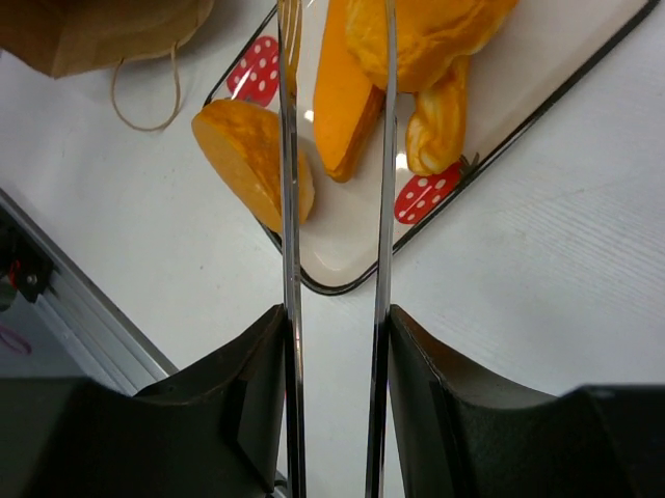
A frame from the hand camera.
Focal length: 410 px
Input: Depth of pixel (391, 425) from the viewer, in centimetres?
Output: 33.7 centimetres
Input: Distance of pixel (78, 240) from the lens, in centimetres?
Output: 55.1 centimetres
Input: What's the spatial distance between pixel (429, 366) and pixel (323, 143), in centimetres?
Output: 26.3 centimetres
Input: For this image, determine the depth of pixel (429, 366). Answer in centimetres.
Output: 9.2 centimetres
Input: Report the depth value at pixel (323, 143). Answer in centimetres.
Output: 32.6 centimetres
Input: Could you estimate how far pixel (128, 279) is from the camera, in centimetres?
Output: 49.9 centimetres
